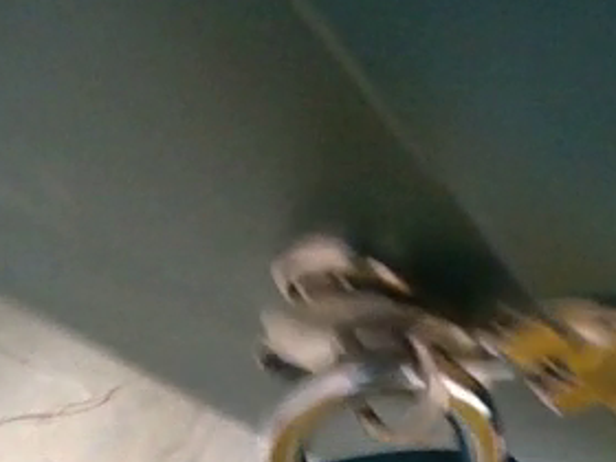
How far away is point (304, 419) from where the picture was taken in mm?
76

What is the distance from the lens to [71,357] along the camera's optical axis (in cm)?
12.8

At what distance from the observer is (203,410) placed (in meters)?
0.149

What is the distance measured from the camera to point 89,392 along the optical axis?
130 mm

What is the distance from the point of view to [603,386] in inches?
2.81

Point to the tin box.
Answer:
(166,51)

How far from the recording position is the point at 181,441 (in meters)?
0.146

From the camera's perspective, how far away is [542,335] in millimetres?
69

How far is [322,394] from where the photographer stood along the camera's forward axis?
75 millimetres

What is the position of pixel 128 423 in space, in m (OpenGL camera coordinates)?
(-0.027, -0.030, -0.137)
